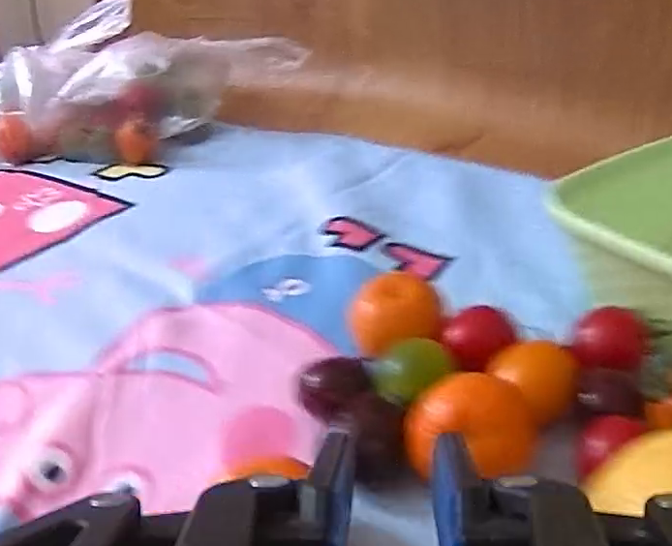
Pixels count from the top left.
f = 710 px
Which sits closer to the camera, the spot at x=192, y=149 or the spot at x=21, y=0, in this frame? Answer: The spot at x=192, y=149
Give the depth of the spot at x=359, y=133 relative to the camera. Answer: Approximately 53.5 cm
Camera distance of the spot at x=542, y=94? Answer: Approximately 47.4 cm
Which is nearest the camera out of the spot at x=153, y=378 and the spot at x=286, y=282? Answer: The spot at x=153, y=378
